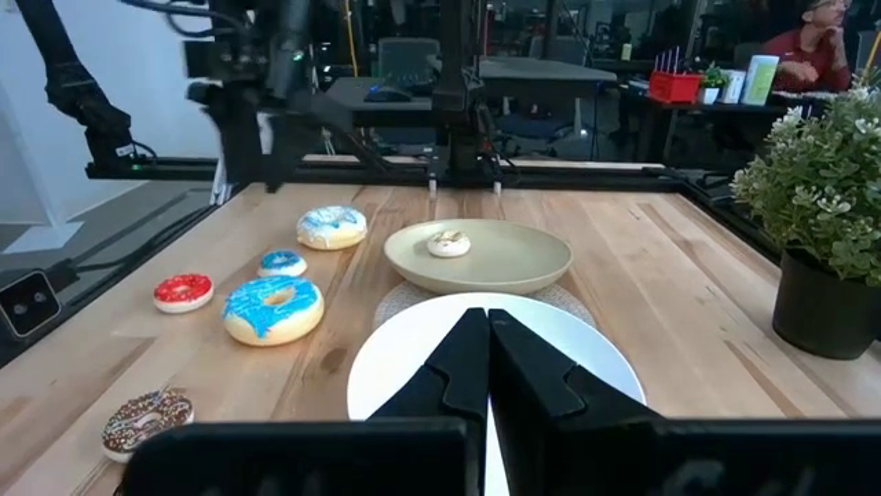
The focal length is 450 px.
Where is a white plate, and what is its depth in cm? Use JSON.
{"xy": [402, 343], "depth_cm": 33.8}
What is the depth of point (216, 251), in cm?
52.9
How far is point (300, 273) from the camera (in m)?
0.474
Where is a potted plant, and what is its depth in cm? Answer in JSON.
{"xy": [808, 186], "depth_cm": 32.4}
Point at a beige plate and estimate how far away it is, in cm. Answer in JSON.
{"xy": [515, 261], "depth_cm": 49.3}
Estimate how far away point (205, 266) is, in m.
0.493
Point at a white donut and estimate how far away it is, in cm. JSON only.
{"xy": [332, 226], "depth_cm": 52.8}
